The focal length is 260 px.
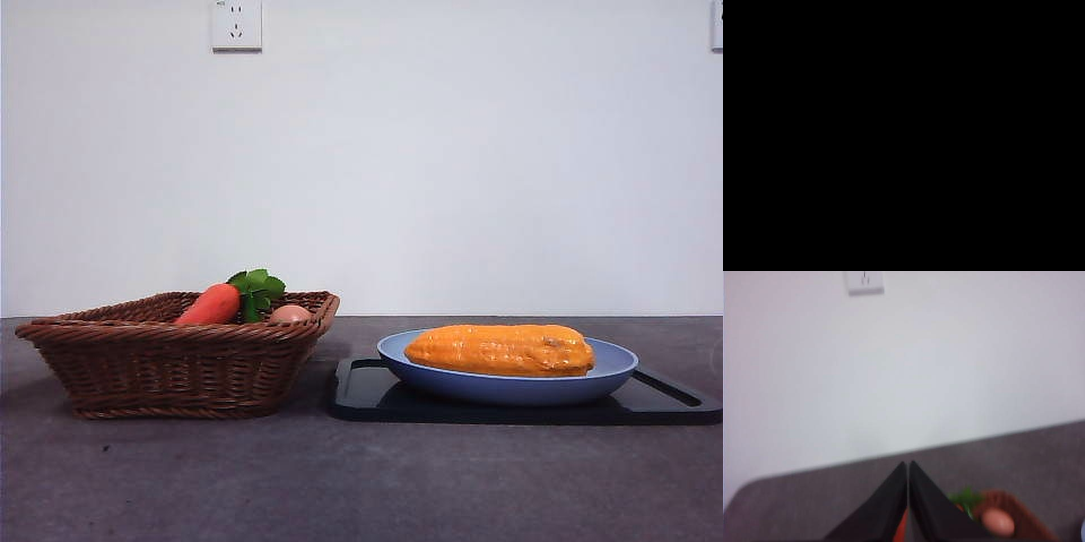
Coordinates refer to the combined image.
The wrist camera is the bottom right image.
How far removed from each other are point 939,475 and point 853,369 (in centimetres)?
36.8

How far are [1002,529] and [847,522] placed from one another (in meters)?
0.457

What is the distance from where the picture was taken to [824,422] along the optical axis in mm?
720

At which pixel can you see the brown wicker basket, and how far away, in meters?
(1023, 514), 0.459 meters

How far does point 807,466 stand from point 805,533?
0.804 ft

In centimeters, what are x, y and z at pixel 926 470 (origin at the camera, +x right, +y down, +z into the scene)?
(5.1, 17.4, 70.3)

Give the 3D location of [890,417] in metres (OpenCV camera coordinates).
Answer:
(-0.054, 0.033, 0.759)

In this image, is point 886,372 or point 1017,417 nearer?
point 886,372

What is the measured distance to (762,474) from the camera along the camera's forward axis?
72.6cm

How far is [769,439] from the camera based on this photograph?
70.0cm

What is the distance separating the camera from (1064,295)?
2.555 ft

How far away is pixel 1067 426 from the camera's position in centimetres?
88.0

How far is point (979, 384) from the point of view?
31.22 inches

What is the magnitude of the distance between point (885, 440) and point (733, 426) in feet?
1.330

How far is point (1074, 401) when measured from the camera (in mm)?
895

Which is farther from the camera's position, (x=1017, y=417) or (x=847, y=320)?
(x=1017, y=417)

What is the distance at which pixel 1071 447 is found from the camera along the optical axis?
0.755 metres

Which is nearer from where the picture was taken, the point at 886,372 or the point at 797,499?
the point at 797,499
